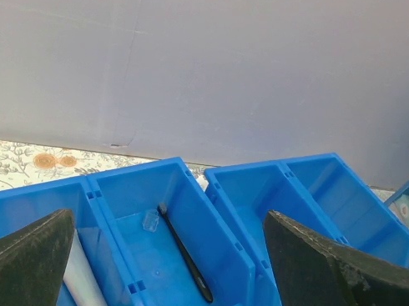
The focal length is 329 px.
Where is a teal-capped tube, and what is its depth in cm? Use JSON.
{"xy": [87, 292], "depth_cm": 41.6}
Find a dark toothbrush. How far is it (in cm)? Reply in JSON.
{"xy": [186, 256], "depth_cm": 51.2}
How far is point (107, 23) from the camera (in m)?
0.49
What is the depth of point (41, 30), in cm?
48.7
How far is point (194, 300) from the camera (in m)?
0.47
